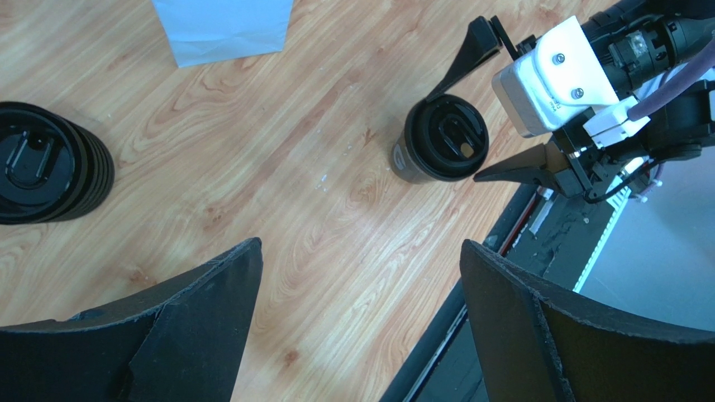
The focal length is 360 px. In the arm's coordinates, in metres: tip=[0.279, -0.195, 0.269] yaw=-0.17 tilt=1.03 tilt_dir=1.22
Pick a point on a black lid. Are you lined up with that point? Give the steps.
Black lid: pixel (445, 127)
Going straight down, the gripper lands at: (293, 249)
Offset right in the image ~ 0.129 m
Offset up in the image ~ 0.118 m
Image right, in the arm's axes = (cos(yaw), sin(yaw)) = (cos(-0.17), sin(-0.17)) = (0.986, -0.169)
Image up, in the arm's axes = (-sin(yaw), cos(yaw)) = (0.169, 0.986)
Move = offset right * image right + offset up * image up = 0.129 * (0.986, -0.169) + 0.118 * (0.169, 0.986) = (0.147, 0.095) m
New position = tip + move = (0.279, -0.195) + (0.147, 0.095) = (0.426, -0.100) m
Length of the move = sqrt(0.147**2 + 0.095**2) = 0.175 m
Lined up (within 0.02 m)? 0.175 >= 0.02, so no
